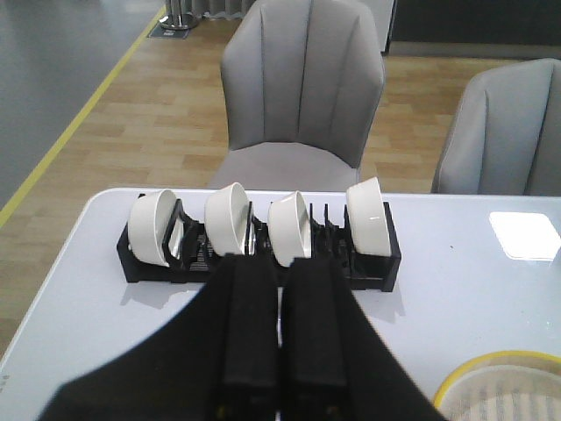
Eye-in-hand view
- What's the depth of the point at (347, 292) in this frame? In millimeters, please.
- approx. 99 mm
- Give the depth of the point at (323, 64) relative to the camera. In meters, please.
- approx. 1.305 m
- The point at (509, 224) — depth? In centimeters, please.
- approx. 77.3 cm
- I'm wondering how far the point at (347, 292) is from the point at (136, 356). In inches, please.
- approx. 1.9 in
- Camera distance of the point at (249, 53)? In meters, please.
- approx. 1.289 m
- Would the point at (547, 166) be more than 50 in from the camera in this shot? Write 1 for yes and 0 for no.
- 0
